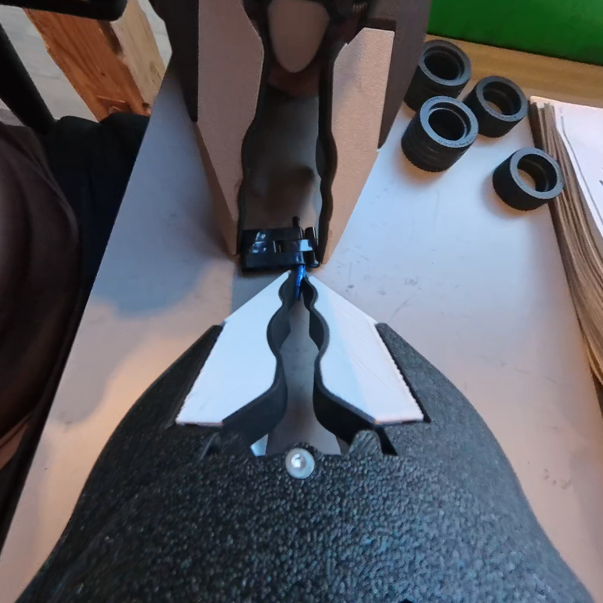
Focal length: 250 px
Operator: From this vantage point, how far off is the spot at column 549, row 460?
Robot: 0.148 meters
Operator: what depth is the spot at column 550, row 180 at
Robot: 0.183 meters
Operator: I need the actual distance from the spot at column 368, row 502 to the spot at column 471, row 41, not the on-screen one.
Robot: 0.339 meters
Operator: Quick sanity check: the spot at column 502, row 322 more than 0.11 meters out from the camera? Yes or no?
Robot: Yes
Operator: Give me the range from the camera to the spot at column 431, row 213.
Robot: 0.176 meters
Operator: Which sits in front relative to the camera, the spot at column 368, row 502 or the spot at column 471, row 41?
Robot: The spot at column 368, row 502
